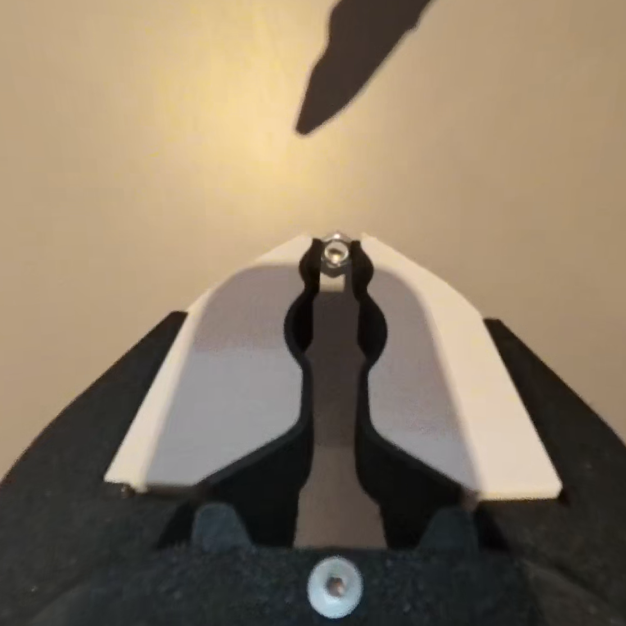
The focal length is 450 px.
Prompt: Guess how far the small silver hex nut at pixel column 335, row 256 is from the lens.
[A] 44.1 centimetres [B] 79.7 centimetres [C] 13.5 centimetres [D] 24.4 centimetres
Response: [C] 13.5 centimetres

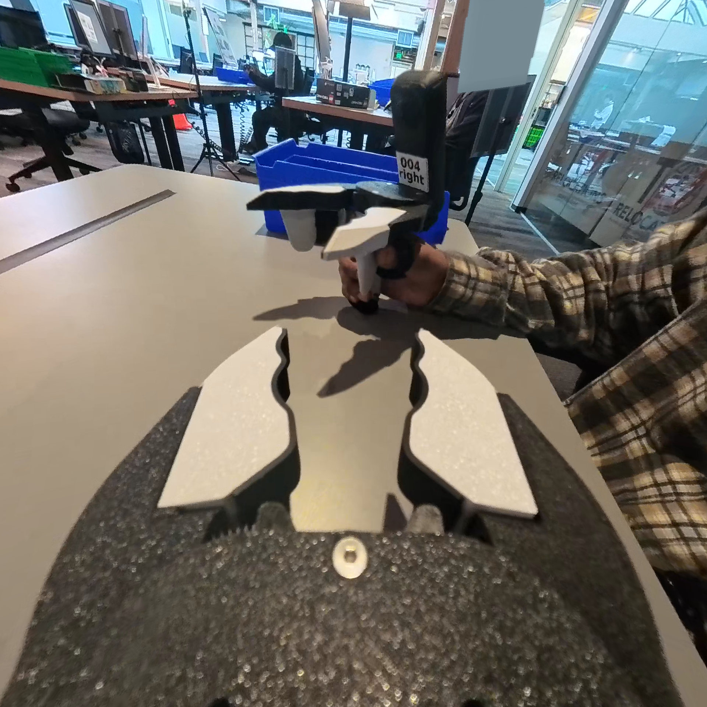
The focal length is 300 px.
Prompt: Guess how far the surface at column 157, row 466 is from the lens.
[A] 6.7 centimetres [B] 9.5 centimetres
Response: [A] 6.7 centimetres

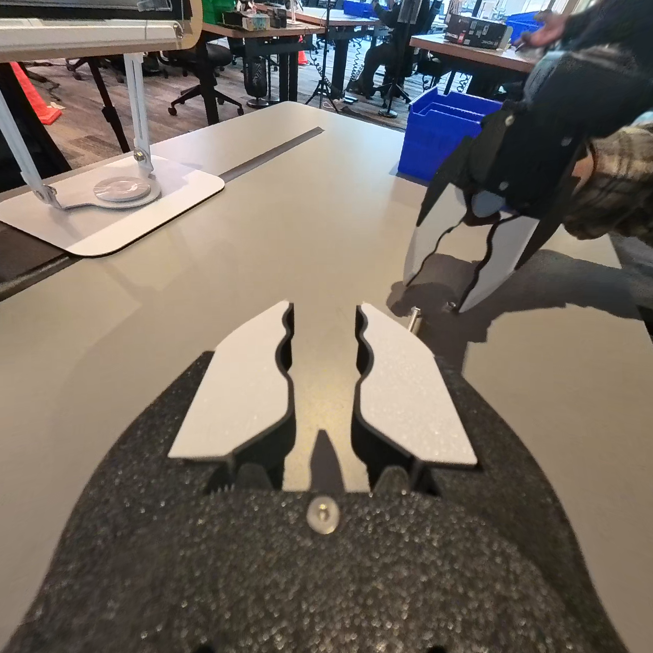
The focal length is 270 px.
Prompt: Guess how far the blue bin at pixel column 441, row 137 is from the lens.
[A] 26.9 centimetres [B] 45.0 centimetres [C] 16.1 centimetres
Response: [B] 45.0 centimetres

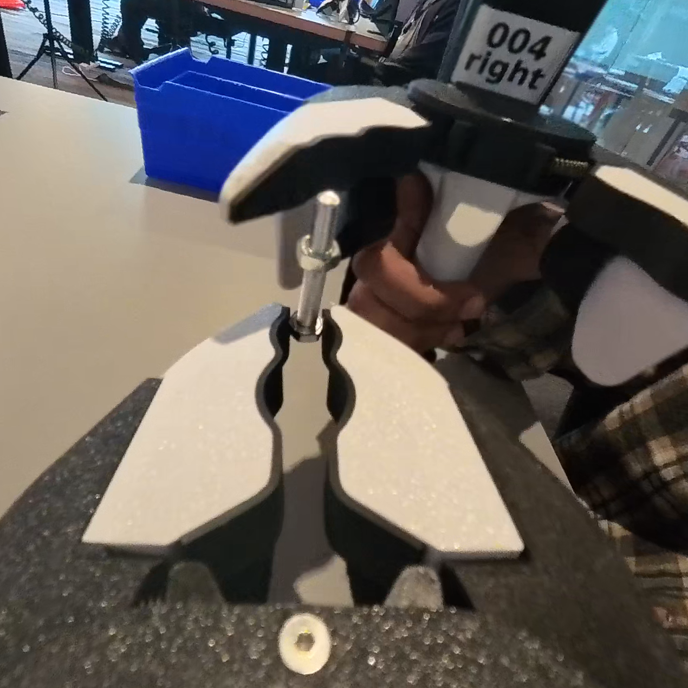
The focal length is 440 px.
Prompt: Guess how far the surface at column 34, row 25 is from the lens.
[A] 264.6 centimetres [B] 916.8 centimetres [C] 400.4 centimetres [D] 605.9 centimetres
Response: [C] 400.4 centimetres

